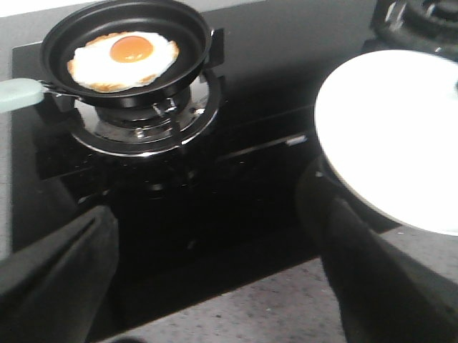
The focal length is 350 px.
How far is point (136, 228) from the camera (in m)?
0.309
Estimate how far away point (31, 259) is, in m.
0.072
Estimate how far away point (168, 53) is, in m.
0.354
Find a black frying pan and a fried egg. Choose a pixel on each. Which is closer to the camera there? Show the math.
Black frying pan: at (169, 18), depth ≈ 39.2 cm
Fried egg: at (117, 62), depth ≈ 34.6 cm
Depths: 34.6 < 39.2
Closer to the camera: fried egg
